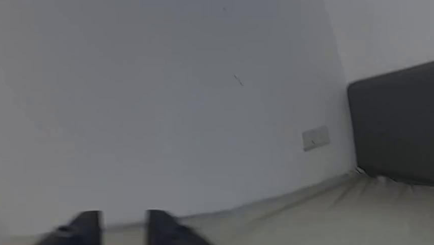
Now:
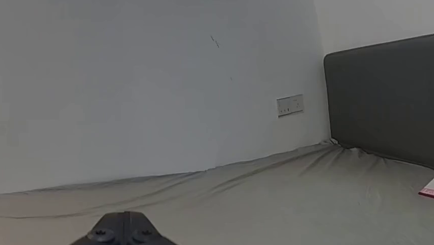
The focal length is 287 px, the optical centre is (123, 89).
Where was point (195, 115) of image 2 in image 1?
[220, 154]
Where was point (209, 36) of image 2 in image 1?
[232, 73]
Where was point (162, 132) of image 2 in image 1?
[187, 173]
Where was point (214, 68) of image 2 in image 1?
[237, 105]
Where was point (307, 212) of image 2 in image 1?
out of view
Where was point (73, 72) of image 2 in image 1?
[96, 114]
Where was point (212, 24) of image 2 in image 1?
[234, 61]
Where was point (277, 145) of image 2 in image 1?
[303, 178]
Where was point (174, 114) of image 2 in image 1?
[200, 154]
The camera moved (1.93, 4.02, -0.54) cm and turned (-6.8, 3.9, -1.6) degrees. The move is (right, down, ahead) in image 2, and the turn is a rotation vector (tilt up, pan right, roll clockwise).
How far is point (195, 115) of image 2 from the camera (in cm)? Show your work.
Match in image 1: (220, 154)
Lens distortion: too large to triangulate
Depth by eye ≈ 142.8 cm
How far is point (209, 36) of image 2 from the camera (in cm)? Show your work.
Match in image 1: (232, 73)
Lens distortion: too large to triangulate
Depth by eye ≈ 143.0 cm
